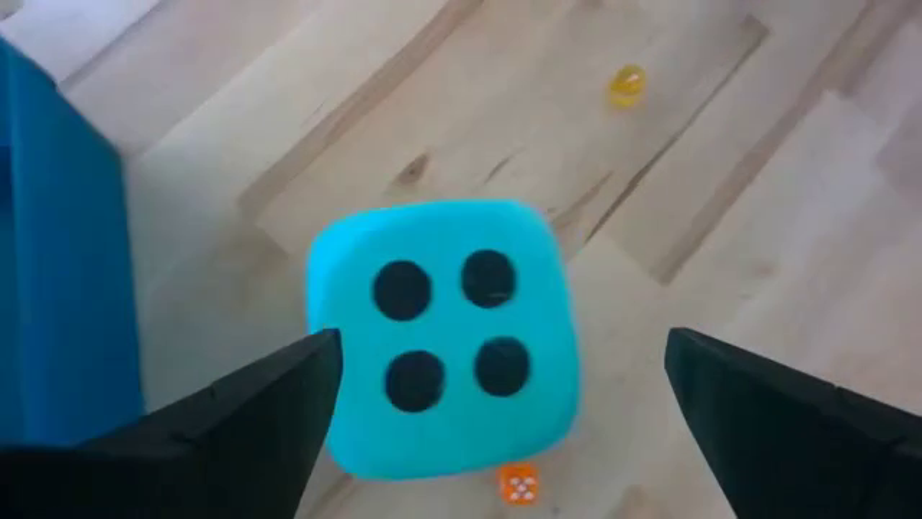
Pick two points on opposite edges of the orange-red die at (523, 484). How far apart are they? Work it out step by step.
True size ≈ 1.6 cm
Edge pixels: (500, 484), (538, 484)
Size in the image = 538 − 500 = 38 px
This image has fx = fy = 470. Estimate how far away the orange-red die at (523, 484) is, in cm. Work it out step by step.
Depth = focal length × true size ÷ size in the image = 470 × 1.6 ÷ 38 = 19.8 cm
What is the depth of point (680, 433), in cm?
21.7
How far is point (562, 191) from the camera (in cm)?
22.9
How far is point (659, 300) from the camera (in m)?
0.226
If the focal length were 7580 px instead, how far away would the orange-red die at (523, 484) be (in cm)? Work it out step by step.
Depth = focal length × true size ÷ size in the image = 7580 × 1.6 ÷ 38 = 319.2 cm
